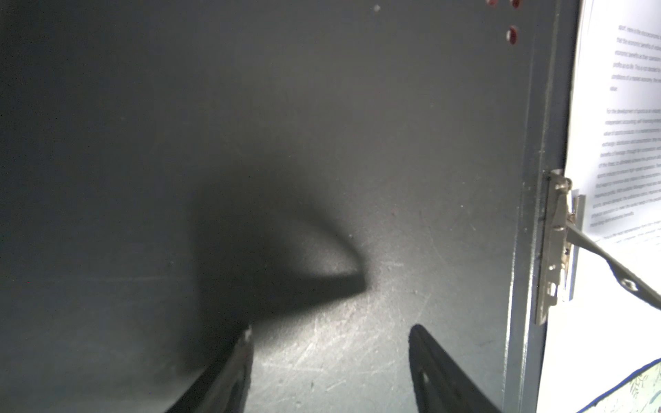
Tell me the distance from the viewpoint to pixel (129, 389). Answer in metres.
0.083 metres.
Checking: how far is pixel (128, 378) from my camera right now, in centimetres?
8.2 centimetres.
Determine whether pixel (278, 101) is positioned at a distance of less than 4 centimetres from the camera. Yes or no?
No.
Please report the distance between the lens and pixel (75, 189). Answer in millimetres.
71 millimetres.
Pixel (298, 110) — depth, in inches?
3.4 inches.
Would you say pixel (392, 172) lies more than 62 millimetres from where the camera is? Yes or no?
Yes.
